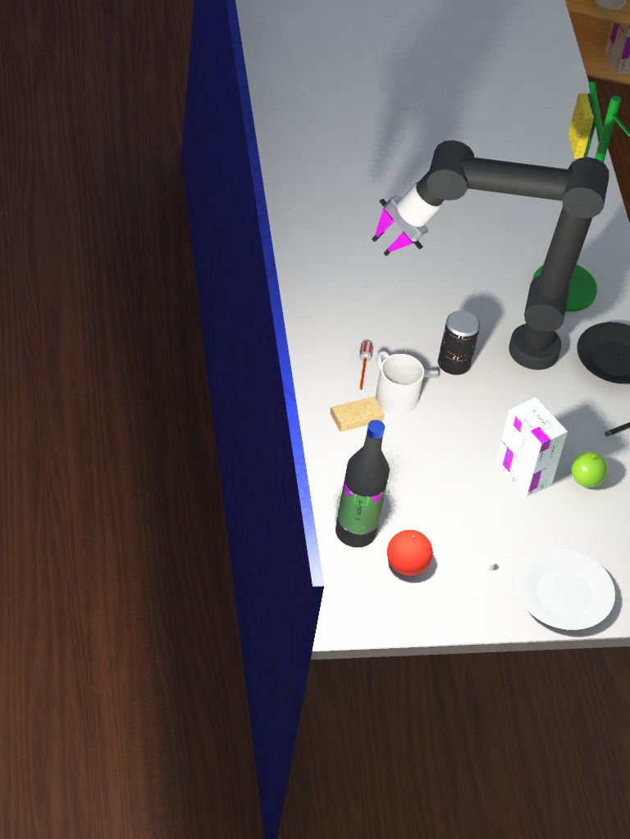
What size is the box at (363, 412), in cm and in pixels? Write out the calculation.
Real size ~ 9.5 cm
Edges: (334, 420), (380, 408)
Apparent size = sqrt((380 - 334)**2 + (420 - 408)**2) = 48 px
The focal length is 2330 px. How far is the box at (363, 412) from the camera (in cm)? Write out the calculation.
Depth = focal length * real size / apparent size = 2330 * 9.5 / 48 = 461.1 cm
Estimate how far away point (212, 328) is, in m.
5.258
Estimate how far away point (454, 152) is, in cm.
429.9
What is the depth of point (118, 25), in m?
6.109
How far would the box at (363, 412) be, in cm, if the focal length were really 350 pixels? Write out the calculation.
Depth = focal length * real size / apparent size = 350 * 9.5 / 48 = 69.3 cm
